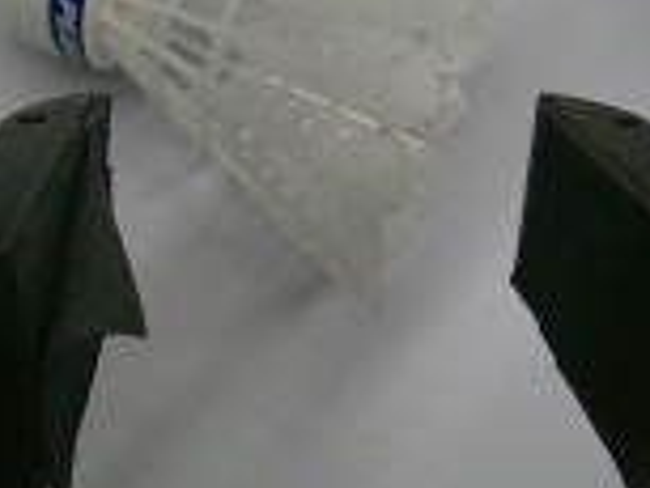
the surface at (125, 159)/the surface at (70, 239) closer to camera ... The surface at (70, 239)
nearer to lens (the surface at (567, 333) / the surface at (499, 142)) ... The surface at (567, 333)
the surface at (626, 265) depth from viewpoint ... 4 inches
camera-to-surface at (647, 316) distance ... 4 inches
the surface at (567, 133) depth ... 4 inches
